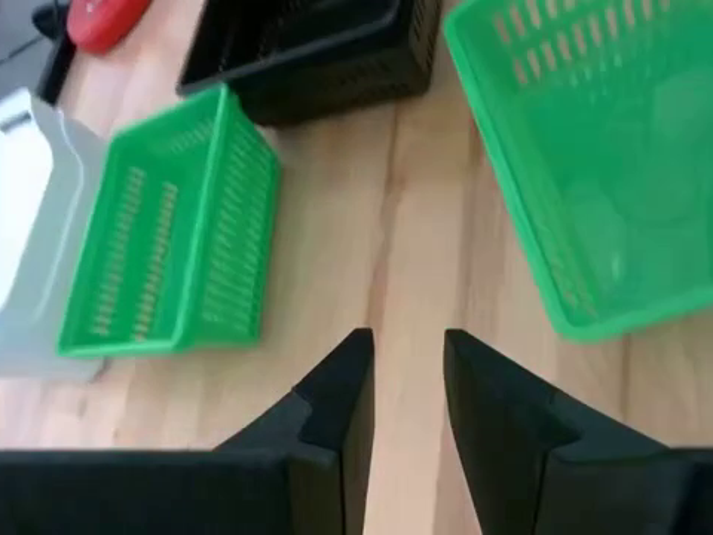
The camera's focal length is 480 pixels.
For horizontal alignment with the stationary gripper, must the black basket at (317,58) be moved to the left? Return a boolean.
false
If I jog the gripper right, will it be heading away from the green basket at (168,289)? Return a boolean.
true
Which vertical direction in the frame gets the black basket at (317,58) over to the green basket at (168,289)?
down
